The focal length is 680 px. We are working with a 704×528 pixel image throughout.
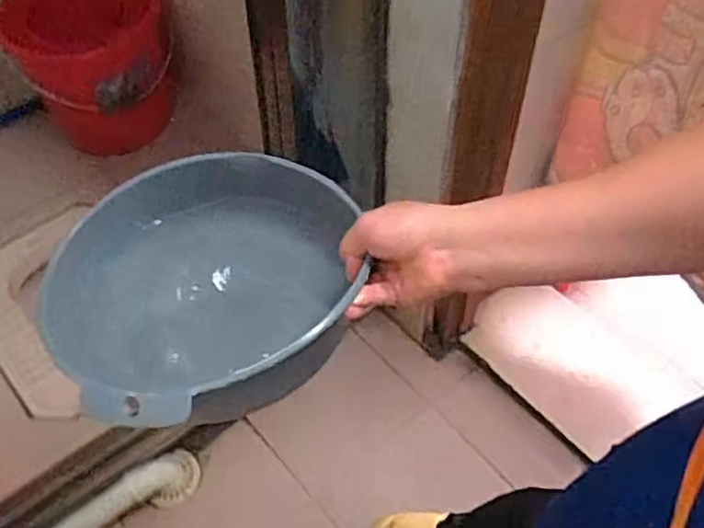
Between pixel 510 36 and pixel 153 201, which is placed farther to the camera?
pixel 510 36

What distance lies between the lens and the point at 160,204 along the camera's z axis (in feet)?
1.965

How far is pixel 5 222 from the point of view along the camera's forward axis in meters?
1.751

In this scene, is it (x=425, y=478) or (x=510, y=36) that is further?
(x=425, y=478)

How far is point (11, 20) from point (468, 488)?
59.93 inches

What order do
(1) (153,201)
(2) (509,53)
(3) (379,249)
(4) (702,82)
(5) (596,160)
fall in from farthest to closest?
(5) (596,160)
(2) (509,53)
(4) (702,82)
(1) (153,201)
(3) (379,249)

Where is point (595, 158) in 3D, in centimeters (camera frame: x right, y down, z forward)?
(47.8, -20.7, 133.4)

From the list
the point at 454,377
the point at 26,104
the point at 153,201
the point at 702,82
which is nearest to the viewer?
the point at 153,201

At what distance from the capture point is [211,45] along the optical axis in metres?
1.870

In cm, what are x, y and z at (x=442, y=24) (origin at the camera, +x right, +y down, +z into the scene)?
(14.7, -38.8, 110.0)

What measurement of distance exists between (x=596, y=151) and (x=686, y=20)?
1.113 feet

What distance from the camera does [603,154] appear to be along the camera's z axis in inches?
52.38

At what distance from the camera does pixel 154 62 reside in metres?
1.860

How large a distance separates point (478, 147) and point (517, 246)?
2.933 ft

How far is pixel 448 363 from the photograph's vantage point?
154.9 centimetres

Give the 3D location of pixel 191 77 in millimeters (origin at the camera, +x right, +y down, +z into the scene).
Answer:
(-455, -528, 1925)

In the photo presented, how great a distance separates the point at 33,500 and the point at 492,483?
93.5cm

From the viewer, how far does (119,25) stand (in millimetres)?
1766

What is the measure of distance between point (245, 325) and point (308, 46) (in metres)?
0.641

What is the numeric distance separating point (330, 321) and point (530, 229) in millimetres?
151

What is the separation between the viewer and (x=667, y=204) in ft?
1.363

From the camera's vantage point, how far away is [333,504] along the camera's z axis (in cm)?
140.6

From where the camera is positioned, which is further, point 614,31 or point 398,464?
point 398,464
